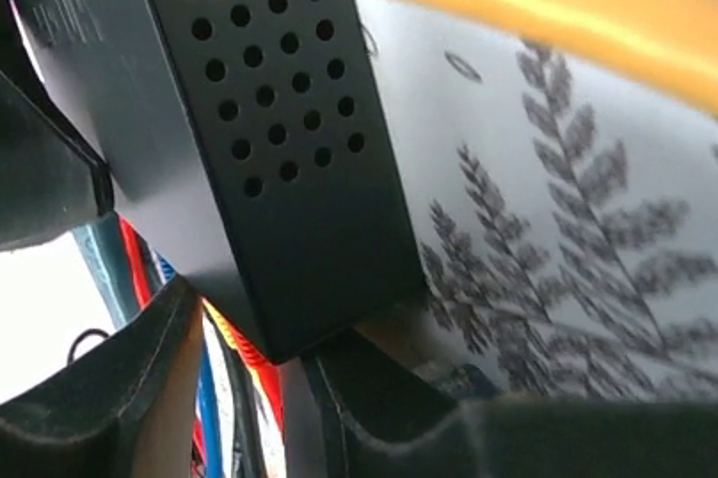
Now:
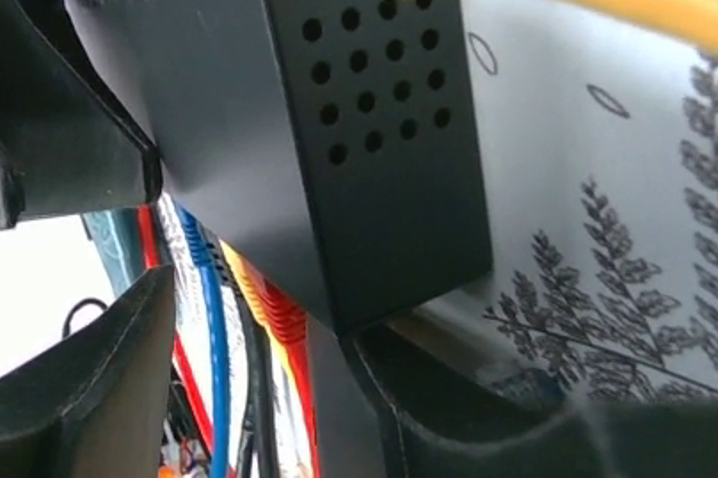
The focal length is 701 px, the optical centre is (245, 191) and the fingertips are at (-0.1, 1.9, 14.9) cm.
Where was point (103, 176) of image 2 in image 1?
[58, 194]
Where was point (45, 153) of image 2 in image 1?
[6, 178]
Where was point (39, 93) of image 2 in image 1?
out of view
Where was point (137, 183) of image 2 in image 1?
[89, 197]
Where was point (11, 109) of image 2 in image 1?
out of view
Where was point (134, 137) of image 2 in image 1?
[83, 154]
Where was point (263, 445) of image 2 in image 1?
[252, 465]
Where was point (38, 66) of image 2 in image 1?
out of view
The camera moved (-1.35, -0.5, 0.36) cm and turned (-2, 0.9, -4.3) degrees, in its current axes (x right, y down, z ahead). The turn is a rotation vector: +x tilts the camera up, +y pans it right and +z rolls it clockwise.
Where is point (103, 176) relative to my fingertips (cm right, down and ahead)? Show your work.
Match in image 1: (58, 194)
Lens distortion: small
With the camera's turn undone = (58, 194) rotated by (2, -0.9, 4.3) degrees = (47, 155)
Parallax in x = 47 - 103 = -56 px
Pixels from centre = 47 - 245 = -198 px
Depth = (focal length × move right - pixels from centre × move ahead) / parallax = (701 × (-1.35) - (-198) × 0.36) / (-56) = (-946.35 - (-71.28)) / (-56) = -875.07 / (-56) = 15.6 cm
Right of the camera = (x - centre x) × depth / focal length = (103 - 245) × 15.6 / 701 = -3.2 cm
Down from the camera = (y - centre y) × depth / focal length = (176 - 191) × 15.6 / 701 = -0.3 cm
From the fingertips = (right, down, depth) - fingertips = (-3.2, -0.3, 15.6) - (-0.1, 1.9, 14.9) = (-3.1, -2.2, 0.7) cm
Between the fingers? no
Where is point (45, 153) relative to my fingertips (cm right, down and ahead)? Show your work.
Match in image 1: (6, 178)
Lens distortion: small
With the camera's turn undone = (6, 178) rotated by (2, -0.9, 4.3) degrees = (-4, 135)
Parallax in x = -4 - 45 = -49 px
Pixels from centre = -4 - 245 = -249 px
Depth = (focal length × move right - pixels from centre × move ahead) / parallax = (701 × (-1.35) - (-249) × 0.36) / (-49) = (-946.35 - (-89.64)) / (-49) = -856.71 / (-49) = 17.5 cm
Right of the camera = (x - centre x) × depth / focal length = (45 - 245) × 17.5 / 701 = -5.0 cm
Down from the camera = (y - centre y) × depth / focal length = (153 - 191) × 17.5 / 701 = -0.9 cm
From the fingertips = (right, down, depth) - fingertips = (-5.0, -0.9, 17.5) - (-0.1, 1.9, 14.9) = (-4.9, -2.8, 2.6) cm
Between the fingers? no
